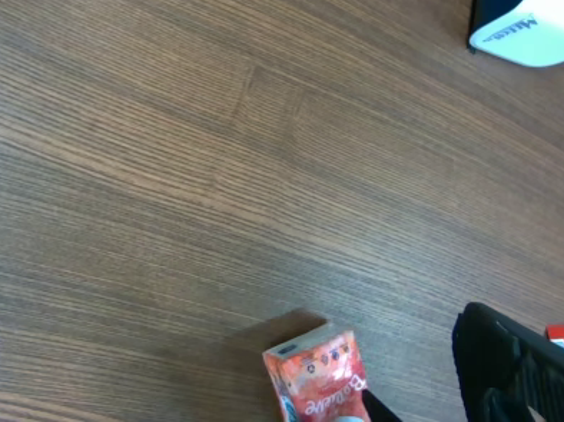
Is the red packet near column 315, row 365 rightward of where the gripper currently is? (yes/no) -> yes
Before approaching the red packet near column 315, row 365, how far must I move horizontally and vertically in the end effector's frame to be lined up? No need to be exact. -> 2 in to the right, then 6 in down
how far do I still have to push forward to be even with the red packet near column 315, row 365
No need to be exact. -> 5 in
